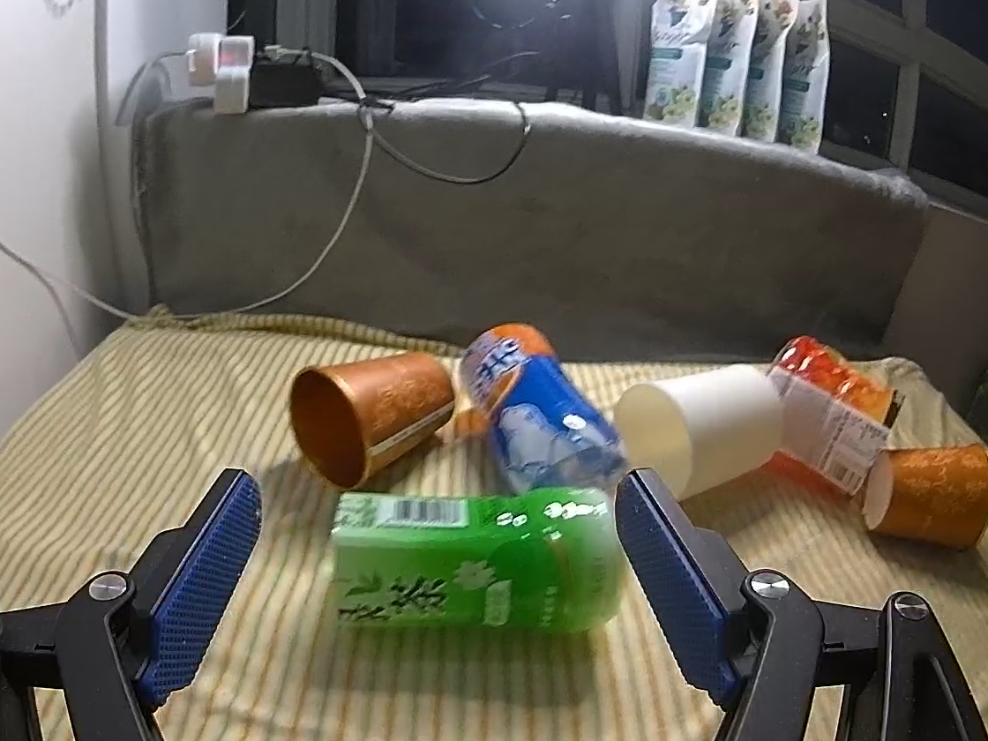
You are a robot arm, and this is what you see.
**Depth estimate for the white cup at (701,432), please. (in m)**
0.255

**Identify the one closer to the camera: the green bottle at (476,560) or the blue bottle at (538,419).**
green bottle

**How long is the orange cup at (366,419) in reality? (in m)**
0.097

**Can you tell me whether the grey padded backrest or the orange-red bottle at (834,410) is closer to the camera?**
orange-red bottle

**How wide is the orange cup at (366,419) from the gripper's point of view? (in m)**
0.061

